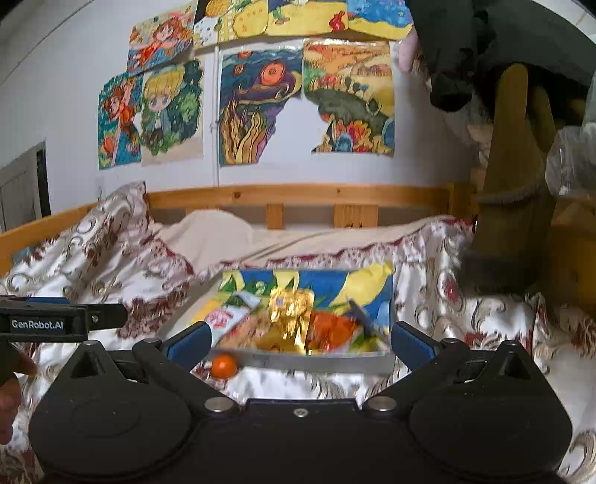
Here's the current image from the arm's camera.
camera range to the ball at <224, 366> (cm): 32
foreground pick, the gold packet at <292, 317> vs pixel <301, 288>: gold packet at <292, 317>
distance to pixel <342, 63> minus distance to pixel <398, 287> (cm): 18
